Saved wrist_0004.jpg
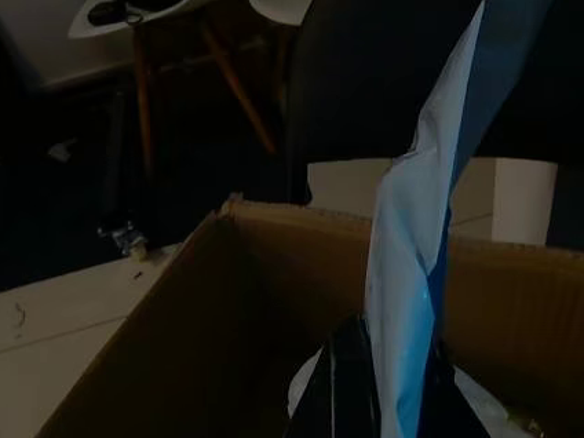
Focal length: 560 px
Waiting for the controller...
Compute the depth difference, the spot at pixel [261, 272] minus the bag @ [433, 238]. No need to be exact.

37 cm

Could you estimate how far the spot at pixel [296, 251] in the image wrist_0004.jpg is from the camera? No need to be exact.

40 cm

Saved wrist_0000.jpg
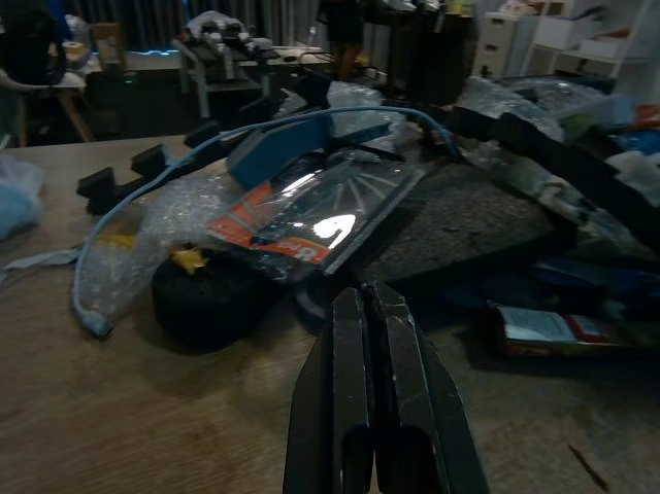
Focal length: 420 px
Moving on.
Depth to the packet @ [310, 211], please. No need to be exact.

27 cm

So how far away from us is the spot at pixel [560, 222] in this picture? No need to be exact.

27 cm

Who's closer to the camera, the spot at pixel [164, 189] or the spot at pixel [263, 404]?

The spot at pixel [263, 404]

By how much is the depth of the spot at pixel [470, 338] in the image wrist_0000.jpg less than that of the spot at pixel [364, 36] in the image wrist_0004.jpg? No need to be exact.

17 cm

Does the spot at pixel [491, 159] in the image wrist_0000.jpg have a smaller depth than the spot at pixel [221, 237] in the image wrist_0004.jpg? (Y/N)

Y

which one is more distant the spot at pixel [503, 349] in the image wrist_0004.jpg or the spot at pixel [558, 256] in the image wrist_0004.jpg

The spot at pixel [503, 349] in the image wrist_0004.jpg

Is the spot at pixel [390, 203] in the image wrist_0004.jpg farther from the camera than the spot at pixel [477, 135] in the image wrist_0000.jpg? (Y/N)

N

